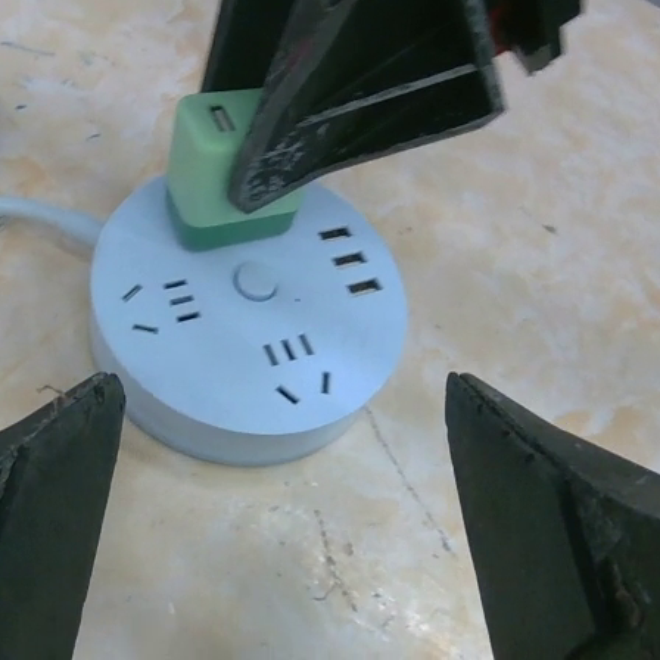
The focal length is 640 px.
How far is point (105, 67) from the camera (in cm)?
29.7
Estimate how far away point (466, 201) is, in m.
0.304
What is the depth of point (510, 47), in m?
0.161
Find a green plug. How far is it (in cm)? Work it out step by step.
Location: (212, 224)
Edge pixels: (212, 94), (242, 241)
Span in the image = sqrt((242 - 212)^2 + (241 - 94)^2) = 150 px
Real span ≈ 4.9 cm
Depth = focal length * real span / span in the image = 640 * 4.9 / 150 = 20.9 cm
